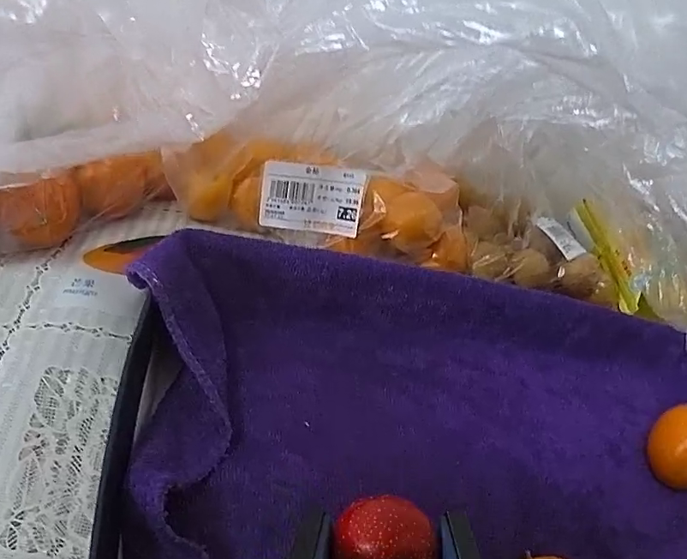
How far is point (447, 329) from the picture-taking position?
24.4 centimetres

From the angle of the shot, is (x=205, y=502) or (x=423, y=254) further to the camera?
(x=423, y=254)

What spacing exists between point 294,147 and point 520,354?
6.22 inches

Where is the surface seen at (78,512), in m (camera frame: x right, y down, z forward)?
(-0.085, 0.068, 0.139)

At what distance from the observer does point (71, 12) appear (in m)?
0.156

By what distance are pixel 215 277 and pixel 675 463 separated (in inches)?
8.73

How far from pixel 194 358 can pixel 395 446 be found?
0.263ft

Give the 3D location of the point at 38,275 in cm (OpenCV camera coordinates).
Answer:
(-14.3, -0.9, 22.0)

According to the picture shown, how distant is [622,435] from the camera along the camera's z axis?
228 mm

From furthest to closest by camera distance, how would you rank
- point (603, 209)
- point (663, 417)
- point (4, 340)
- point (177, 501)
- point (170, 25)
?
point (603, 209) > point (663, 417) > point (4, 340) > point (170, 25) > point (177, 501)

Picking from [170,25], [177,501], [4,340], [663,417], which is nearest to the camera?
[177,501]

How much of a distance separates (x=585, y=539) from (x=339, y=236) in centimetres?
19.3

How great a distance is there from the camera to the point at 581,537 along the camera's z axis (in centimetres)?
16.9

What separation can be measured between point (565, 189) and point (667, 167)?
6.7 centimetres

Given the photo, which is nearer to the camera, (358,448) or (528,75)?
(358,448)

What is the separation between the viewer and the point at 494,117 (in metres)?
0.250

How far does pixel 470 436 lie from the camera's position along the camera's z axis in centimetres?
20.2

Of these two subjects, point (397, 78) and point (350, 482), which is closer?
point (350, 482)

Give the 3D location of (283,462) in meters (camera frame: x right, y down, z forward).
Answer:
(-0.021, 0.061, 0.170)

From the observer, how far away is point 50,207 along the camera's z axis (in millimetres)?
231

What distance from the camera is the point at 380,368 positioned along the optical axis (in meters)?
0.222

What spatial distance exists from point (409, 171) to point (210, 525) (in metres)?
0.197

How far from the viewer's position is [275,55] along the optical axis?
171mm
